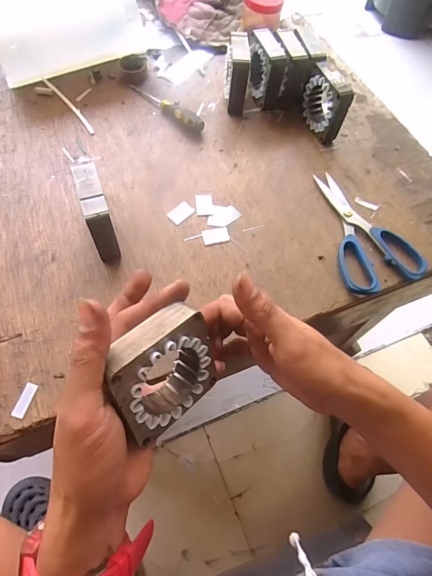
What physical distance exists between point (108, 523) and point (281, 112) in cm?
53.7

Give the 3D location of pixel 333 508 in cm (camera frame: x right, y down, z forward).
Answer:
(23.5, 43.9, 71.1)

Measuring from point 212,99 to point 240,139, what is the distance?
0.289 ft

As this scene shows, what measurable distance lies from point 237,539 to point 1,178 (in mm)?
743

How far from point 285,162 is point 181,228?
179 millimetres

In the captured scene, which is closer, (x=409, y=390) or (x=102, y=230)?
(x=102, y=230)

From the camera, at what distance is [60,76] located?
52.8cm

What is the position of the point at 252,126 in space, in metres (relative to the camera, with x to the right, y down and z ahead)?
(0.053, -0.233, 0.515)

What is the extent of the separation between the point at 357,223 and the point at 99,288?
31.1cm

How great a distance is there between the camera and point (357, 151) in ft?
1.65

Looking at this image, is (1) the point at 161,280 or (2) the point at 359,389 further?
(1) the point at 161,280

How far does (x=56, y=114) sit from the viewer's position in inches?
19.41

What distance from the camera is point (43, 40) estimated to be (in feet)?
1.68

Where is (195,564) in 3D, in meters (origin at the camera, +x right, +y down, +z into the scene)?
(-0.038, 0.523, 0.674)

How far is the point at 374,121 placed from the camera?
0.54 metres

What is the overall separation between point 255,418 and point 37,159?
2.130 ft

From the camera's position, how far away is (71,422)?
0.19 meters

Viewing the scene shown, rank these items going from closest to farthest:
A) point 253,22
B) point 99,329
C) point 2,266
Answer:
point 99,329 < point 2,266 < point 253,22

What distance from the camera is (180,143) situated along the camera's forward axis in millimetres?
488

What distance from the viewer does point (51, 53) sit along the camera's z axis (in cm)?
52.0

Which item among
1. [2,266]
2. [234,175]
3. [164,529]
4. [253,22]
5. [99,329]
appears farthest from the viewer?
[164,529]

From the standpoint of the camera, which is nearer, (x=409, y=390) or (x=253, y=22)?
(x=253, y=22)

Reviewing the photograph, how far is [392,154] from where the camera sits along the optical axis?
51.0cm
